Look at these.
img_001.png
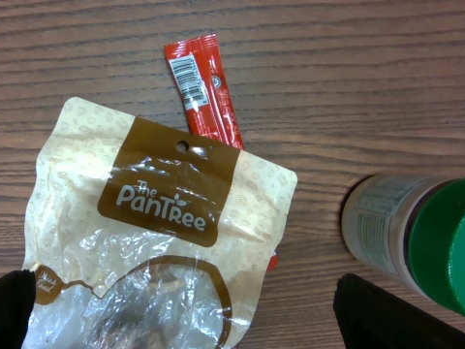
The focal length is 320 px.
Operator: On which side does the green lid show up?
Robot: right
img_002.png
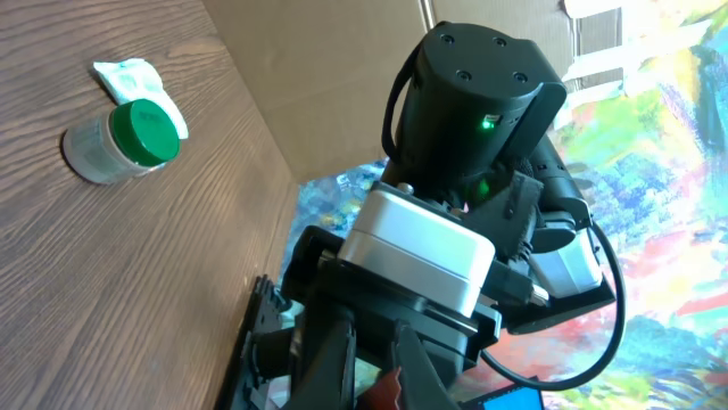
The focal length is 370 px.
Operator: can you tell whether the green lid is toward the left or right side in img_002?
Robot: left
